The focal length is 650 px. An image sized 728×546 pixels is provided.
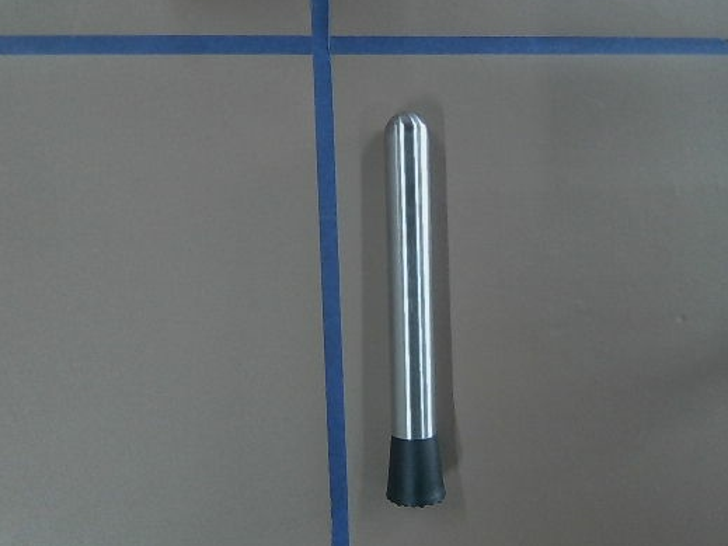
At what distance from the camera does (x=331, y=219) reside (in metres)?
0.359

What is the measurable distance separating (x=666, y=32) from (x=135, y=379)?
14.03 inches

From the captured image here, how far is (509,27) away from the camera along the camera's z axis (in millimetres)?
361

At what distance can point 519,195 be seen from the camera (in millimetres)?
367

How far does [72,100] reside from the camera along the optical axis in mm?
345

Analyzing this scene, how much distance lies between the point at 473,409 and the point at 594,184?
14.6 centimetres

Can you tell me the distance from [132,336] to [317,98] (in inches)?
6.35

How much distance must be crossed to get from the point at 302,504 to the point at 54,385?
0.483 feet

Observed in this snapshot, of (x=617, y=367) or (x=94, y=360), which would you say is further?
(x=617, y=367)

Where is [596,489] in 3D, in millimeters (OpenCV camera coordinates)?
(137, 127, 379)

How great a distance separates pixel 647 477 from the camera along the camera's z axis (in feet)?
1.252

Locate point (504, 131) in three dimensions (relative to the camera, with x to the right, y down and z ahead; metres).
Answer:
(0.079, -0.080, 0.364)

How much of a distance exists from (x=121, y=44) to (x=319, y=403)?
8.58 inches

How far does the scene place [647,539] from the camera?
0.383 meters

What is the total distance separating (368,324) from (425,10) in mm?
177

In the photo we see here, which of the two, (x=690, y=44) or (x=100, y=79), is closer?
(x=100, y=79)

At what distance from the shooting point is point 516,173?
0.366 metres

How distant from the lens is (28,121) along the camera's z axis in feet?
1.129

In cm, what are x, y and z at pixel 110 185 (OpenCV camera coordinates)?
(-13.3, -4.6, 34.9)

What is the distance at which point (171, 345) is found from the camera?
35.6 cm
